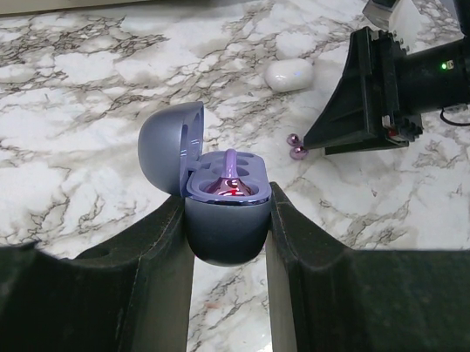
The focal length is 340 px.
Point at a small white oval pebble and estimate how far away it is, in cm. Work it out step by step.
Pixel: (285, 75)
Edge pixels: (265, 78), (312, 72)
Apparent size = √((312 - 265)² + (78 - 72)²) = 47 px
True size ≈ 6.0 cm
Distance = focal length · true size / apparent size = 340 · 6.0 / 47 = 43.4 cm
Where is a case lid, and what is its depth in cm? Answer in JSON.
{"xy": [171, 134], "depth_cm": 12.1}
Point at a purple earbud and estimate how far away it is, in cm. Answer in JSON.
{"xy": [229, 186], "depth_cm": 11.9}
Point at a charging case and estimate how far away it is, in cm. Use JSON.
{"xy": [228, 227], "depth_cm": 9.4}
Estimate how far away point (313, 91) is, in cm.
43.8
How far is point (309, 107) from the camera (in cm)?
42.3
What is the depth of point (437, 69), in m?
0.282
